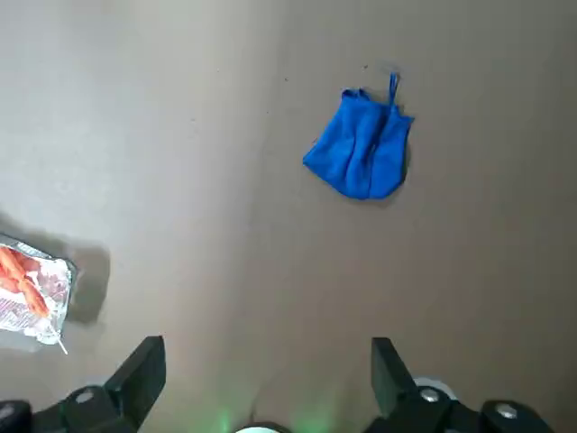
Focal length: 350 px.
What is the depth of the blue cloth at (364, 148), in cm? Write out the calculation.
Actual size ≈ 16.1 cm
Edge pixels: (339, 192), (393, 101)
Apparent size = √((393 - 339)² + (192 - 101)²) = 106 px
Depth = focal length · actual size / apparent size = 350 · 16.1 / 106 = 53.2 cm
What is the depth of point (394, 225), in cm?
58.1
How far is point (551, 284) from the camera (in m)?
0.603
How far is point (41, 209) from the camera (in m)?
0.577
